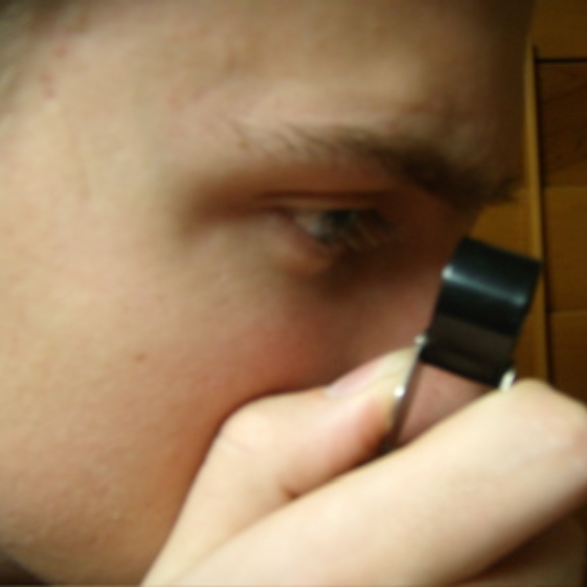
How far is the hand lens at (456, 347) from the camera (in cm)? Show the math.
Opposite edges: (466, 237), (393, 449)
True size ≈ 4.1 cm
Apparent size = sqrt((466 - 393)^2 + (449 - 237)^2) = 224 px
Focal length ≈ 860 px
Depth = focal length * true size / apparent size = 860 * 4.1 / 224 = 15.7 cm
